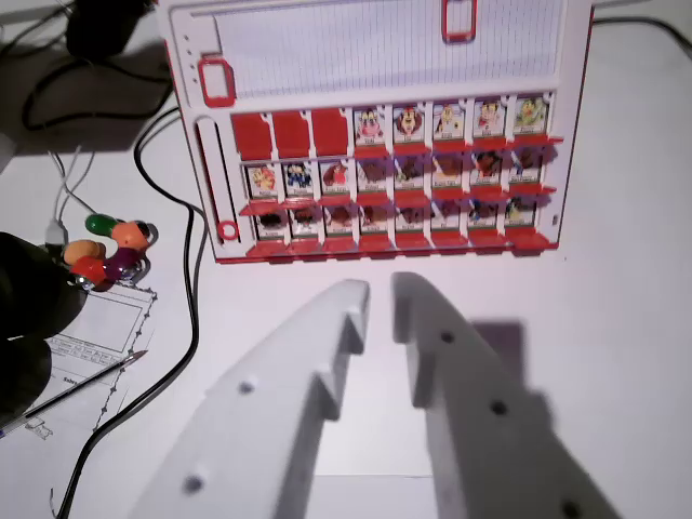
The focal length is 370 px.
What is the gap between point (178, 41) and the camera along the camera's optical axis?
276 mm

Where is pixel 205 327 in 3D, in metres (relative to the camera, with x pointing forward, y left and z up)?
(0.332, 0.125, -0.072)

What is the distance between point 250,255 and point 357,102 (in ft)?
0.527

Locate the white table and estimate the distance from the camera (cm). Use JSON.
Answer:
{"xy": [626, 325], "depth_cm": 30.2}

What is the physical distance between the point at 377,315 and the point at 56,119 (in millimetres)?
446

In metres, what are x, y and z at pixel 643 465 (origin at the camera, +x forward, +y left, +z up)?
(0.262, -0.210, -0.156)

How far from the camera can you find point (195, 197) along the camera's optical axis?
1.263 feet

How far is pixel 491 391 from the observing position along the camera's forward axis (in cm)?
6.4

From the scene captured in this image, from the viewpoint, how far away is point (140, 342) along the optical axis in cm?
33.2

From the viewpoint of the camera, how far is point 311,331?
81 millimetres

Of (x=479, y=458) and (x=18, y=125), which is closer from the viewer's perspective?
(x=479, y=458)

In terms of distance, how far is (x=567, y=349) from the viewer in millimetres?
298

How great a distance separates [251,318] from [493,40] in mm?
292

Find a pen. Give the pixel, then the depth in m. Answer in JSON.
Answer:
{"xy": [76, 384], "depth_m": 0.322}

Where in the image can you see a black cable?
(189, 270)

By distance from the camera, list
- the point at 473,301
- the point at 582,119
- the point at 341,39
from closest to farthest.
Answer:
the point at 341,39 < the point at 473,301 < the point at 582,119

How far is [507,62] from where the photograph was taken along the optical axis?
0.275 metres

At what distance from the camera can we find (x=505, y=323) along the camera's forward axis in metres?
0.311

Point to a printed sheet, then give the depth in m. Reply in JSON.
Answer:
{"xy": [96, 329], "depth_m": 0.340}

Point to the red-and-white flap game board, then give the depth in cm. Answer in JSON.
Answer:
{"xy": [205, 173], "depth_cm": 31.5}

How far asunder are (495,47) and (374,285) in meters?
0.208

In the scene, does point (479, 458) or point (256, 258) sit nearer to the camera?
point (479, 458)
